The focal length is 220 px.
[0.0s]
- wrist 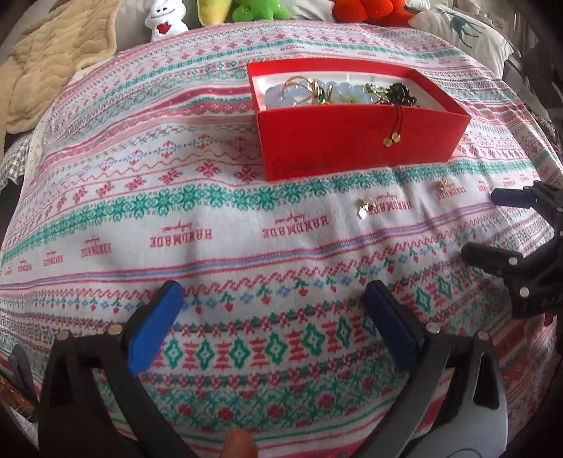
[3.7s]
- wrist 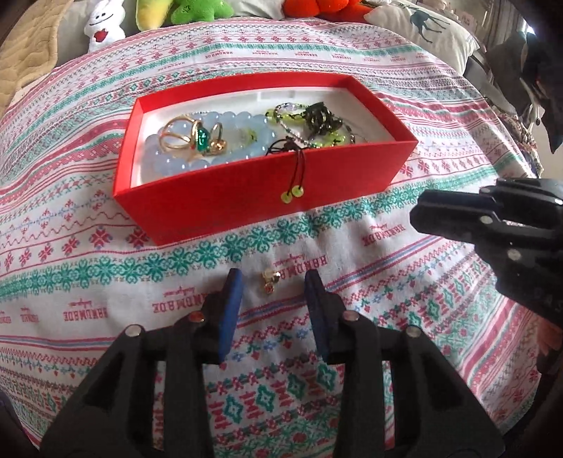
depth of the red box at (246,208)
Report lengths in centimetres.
12 centimeters.

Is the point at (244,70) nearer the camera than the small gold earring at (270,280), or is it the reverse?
The small gold earring at (270,280).

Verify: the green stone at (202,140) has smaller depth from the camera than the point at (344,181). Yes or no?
Yes.

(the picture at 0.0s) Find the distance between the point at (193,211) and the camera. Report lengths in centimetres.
12 centimeters.

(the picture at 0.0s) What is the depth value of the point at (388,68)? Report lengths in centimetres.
15 centimeters.

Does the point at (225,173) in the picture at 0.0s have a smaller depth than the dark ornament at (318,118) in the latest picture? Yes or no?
No.

